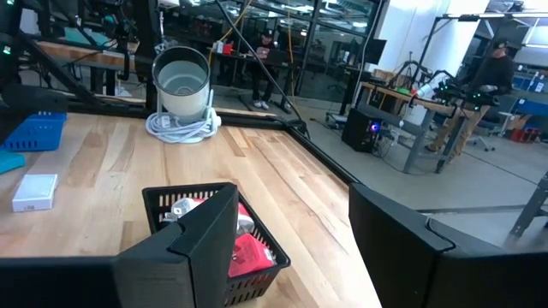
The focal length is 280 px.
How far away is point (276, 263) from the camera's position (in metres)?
0.273

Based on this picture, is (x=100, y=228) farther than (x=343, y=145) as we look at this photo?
No

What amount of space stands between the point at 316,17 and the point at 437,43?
161.9cm

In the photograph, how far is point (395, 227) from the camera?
2.83 inches

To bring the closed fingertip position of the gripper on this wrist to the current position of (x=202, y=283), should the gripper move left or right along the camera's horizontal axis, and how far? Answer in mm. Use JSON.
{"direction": "left", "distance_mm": 28}

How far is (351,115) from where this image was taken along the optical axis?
11.344ft

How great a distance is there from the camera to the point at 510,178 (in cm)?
357.5

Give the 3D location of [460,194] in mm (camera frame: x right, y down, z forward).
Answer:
(1861, 404, 2744)

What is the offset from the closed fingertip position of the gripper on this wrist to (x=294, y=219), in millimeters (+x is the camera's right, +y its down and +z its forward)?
(23, 81, 316)

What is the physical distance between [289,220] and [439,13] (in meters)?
4.170

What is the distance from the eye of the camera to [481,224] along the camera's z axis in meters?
2.253

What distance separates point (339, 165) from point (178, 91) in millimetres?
390

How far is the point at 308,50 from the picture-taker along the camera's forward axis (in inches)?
157.84

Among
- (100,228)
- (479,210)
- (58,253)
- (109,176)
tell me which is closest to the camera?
(58,253)

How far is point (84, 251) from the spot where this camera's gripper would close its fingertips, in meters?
0.286

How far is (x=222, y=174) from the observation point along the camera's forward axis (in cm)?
51.0

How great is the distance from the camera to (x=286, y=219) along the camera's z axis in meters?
0.421

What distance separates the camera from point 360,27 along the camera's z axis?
13.506 feet

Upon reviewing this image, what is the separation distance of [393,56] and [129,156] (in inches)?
154.92

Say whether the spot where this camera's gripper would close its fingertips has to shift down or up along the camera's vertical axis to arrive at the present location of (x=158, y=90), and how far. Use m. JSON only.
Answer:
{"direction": "up", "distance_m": 0.145}

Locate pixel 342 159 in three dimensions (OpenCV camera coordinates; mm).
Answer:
(742, 59, 3001)

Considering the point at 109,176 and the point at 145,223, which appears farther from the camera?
the point at 109,176

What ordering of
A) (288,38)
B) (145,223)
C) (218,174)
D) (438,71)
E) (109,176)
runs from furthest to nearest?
(288,38), (438,71), (218,174), (109,176), (145,223)

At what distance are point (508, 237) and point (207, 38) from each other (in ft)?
12.583

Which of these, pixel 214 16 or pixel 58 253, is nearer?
pixel 58 253

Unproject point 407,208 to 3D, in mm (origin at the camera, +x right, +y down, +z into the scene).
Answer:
(39, 16, 80)

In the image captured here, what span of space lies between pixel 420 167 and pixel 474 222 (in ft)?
3.474
